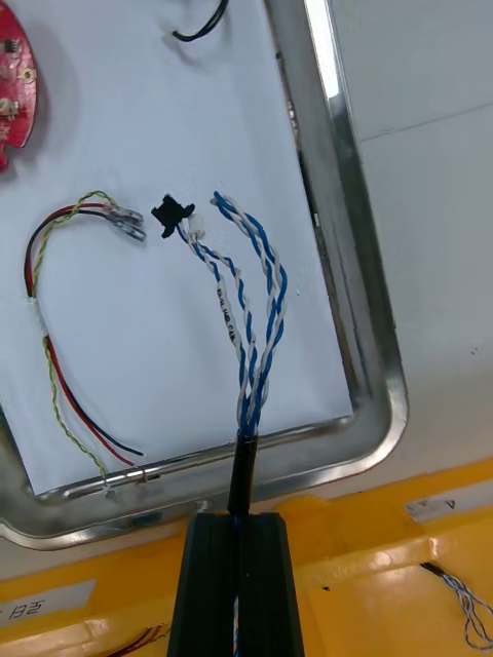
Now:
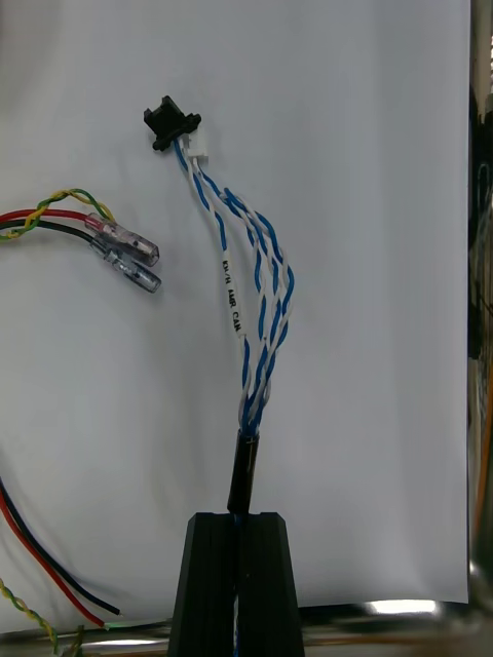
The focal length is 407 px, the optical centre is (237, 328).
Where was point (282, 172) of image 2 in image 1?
[203, 171]
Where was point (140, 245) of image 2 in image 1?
[133, 215]
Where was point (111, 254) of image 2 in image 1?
[117, 223]
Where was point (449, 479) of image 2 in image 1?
[327, 337]
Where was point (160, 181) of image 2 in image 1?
[140, 182]
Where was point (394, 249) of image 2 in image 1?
[269, 205]
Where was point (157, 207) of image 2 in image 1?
[140, 197]
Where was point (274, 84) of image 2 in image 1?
[192, 127]
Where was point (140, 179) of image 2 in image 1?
[129, 182]
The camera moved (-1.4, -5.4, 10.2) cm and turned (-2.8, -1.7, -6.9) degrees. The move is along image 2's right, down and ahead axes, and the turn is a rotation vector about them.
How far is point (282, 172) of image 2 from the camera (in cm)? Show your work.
Match in image 1: (203, 171)
Lens distortion: small
Corrected for the turn = (203, 171) rotated by (2.8, 1.7, 6.9) degrees = (235, 146)
Disparity in x = 235 - 282 = -47 px
Pixels from centre = 235 - 237 = -2 px
Depth = (focal length * move right - pixels from centre * move ahead) / disparity = (407 * (-1.4) - (-2) * 10.2) / (-47) = (-569.8 - (-20.4)) / (-47) = -549.4 / (-47) = 11.7 cm
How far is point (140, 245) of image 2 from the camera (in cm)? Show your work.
Match in image 1: (133, 215)
Lens distortion: small
Corrected for the turn = (133, 215) rotated by (2.8, 1.7, 6.9) degrees = (160, 183)
Disparity in y = 183 - 245 = -62 px
Pixels from centre = 183 - 328 = -145 px
Depth = (focal length * move down - pixels from centre * move ahead) / disparity = (407 * (-5.4) - (-145) * 10.2) / (-62) = (-2197.8 - (-1479)) / (-62) = -718.8 / (-62) = 11.6 cm
